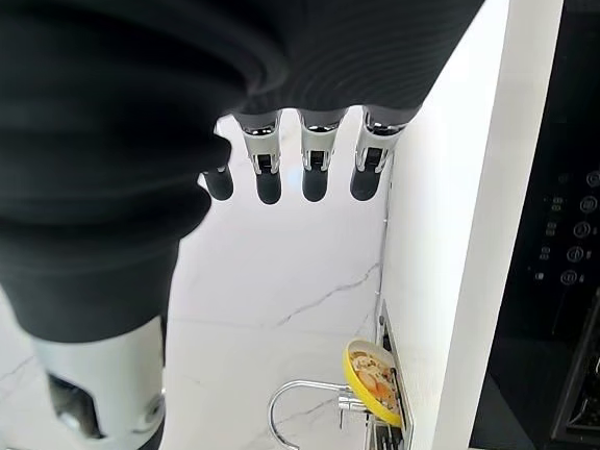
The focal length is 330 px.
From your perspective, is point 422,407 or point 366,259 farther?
point 366,259

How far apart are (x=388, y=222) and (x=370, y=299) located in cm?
23.3

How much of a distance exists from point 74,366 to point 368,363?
1.947ft

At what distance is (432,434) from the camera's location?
390mm

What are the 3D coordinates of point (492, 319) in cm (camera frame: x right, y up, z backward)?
(18.9, -9.4, -33.0)

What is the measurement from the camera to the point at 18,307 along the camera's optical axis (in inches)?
2.15

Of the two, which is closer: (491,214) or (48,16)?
(48,16)

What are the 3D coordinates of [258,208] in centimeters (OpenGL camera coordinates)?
(-11.4, 4.3, -89.1)

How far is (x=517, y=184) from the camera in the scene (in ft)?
0.953

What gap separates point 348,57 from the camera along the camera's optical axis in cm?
7.2

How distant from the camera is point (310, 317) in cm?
97.6

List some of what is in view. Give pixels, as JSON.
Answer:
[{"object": "tap", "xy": [351, 401]}]

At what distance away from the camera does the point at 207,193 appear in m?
0.069

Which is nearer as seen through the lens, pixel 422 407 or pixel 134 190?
pixel 134 190

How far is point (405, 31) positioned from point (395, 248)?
695 millimetres

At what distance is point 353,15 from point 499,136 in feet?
0.902

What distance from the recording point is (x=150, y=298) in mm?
62

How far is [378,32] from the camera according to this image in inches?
2.62
